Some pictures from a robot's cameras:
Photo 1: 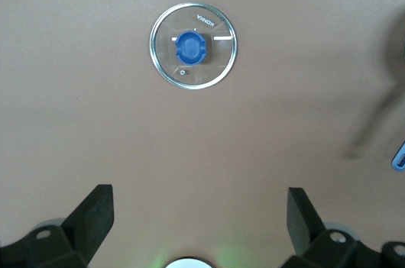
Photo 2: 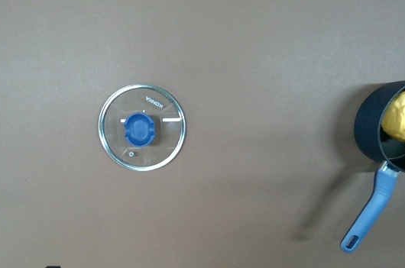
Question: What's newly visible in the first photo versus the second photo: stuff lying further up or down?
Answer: down

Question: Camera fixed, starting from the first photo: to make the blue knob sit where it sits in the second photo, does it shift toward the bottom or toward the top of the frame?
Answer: toward the bottom

